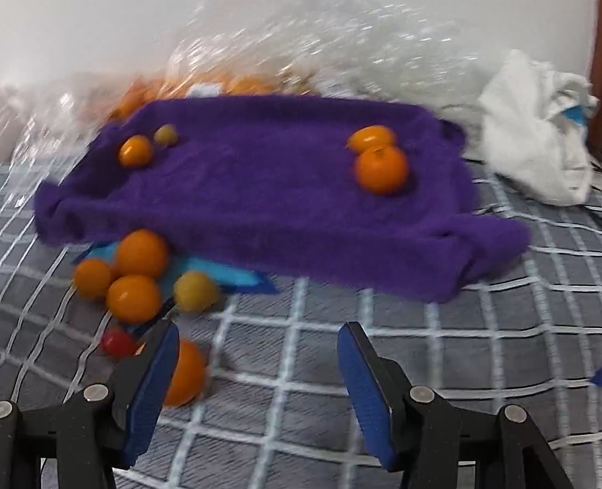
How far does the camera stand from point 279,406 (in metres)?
0.164

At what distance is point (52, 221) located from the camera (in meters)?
0.231

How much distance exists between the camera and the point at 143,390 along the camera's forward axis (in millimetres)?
71

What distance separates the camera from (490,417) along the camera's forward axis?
0.227 feet

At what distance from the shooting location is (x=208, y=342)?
192mm

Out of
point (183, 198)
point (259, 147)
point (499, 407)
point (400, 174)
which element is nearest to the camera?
point (499, 407)

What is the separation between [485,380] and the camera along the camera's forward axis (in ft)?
0.541

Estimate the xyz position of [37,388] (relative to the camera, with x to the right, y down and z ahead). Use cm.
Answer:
(-16.9, 9.7, 15.6)

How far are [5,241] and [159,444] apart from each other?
285 millimetres

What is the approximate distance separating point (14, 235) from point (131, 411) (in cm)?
33.5

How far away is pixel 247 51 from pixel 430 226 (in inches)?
14.01

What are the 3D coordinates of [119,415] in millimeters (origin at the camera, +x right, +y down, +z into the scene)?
(-40, 39, 61)

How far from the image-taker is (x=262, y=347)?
0.622 feet

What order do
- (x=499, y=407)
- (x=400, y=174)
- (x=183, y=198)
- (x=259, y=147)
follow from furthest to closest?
(x=259, y=147), (x=183, y=198), (x=400, y=174), (x=499, y=407)

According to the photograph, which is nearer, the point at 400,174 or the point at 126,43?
the point at 400,174

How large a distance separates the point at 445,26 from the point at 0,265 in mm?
590

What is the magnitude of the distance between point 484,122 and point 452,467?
0.362 meters

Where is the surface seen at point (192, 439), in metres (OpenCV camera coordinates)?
(-0.054, 0.103, 0.149)

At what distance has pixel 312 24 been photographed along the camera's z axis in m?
0.387

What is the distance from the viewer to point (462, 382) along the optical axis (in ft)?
0.546

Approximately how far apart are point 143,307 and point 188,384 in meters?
0.063

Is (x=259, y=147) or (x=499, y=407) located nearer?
(x=499, y=407)

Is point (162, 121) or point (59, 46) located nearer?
point (162, 121)
